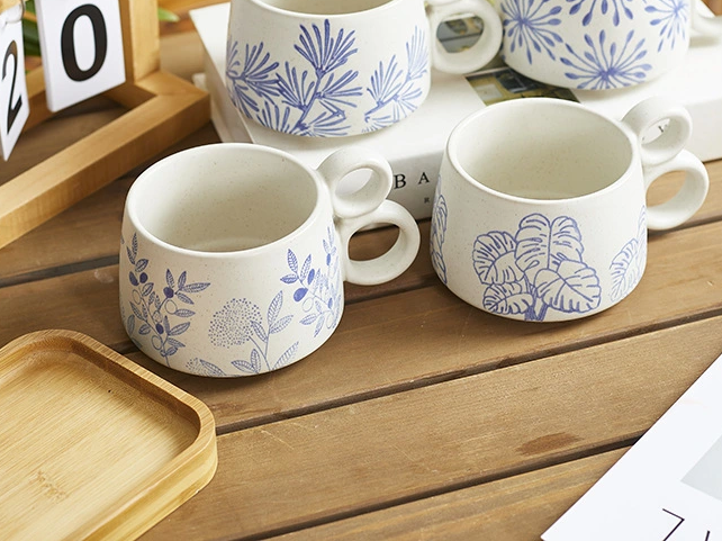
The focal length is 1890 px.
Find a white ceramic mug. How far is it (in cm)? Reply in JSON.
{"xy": [249, 254], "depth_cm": 73.6}
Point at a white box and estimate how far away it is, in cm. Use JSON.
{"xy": [425, 135], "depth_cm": 86.2}
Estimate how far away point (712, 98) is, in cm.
88.7
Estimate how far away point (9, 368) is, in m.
0.779
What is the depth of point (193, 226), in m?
0.814
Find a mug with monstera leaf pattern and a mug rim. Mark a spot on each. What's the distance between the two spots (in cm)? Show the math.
Mug with monstera leaf pattern: at (556, 204), depth ≈ 75.9 cm
Mug rim: at (241, 252), depth ≈ 73.5 cm
Difference in the image plane ≈ 12.5 cm
Depth difference = 75.9 - 73.5 = 2.4 cm
Distance = √(difference in the image plane² + depth difference²) = √(12.5² + 2.4²) = 12.7 cm
